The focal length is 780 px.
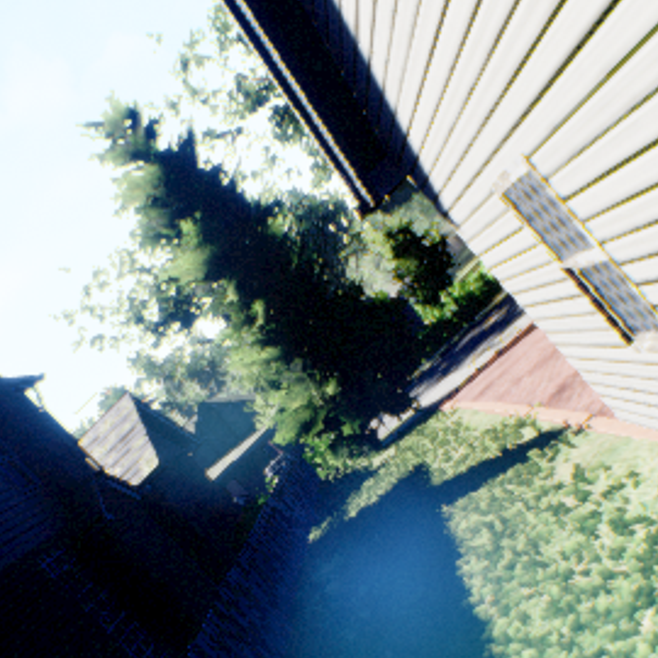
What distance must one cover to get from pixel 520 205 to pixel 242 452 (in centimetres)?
4601

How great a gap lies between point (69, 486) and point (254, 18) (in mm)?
11139

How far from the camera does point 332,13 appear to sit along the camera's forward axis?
623 centimetres

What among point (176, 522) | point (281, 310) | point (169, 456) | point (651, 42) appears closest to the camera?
point (651, 42)

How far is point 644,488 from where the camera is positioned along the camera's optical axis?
20.1ft

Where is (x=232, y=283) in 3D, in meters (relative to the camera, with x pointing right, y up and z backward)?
(-3.09, 1.17, -25.43)

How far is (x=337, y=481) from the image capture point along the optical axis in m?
22.4

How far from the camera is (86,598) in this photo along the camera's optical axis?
12.8 metres

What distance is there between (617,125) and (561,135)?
0.59 m

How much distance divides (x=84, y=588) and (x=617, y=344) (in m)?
10.5

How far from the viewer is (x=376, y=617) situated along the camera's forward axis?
313 inches

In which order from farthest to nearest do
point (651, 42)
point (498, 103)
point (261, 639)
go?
point (261, 639), point (498, 103), point (651, 42)

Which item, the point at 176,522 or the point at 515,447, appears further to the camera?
the point at 176,522

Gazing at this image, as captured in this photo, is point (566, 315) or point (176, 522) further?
point (176, 522)

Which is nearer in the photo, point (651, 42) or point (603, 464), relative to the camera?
point (651, 42)

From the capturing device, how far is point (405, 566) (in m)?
8.86

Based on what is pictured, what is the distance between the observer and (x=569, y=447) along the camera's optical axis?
8.37 metres

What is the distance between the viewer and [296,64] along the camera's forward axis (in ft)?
22.3

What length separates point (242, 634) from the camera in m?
8.91

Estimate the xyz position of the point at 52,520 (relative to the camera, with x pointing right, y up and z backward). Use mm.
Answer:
(-5257, -3672, -14145)

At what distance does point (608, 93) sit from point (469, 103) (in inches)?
63.1

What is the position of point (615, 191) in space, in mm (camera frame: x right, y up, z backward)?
(1435, 635, -4235)

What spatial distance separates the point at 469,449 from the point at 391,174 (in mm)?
5440
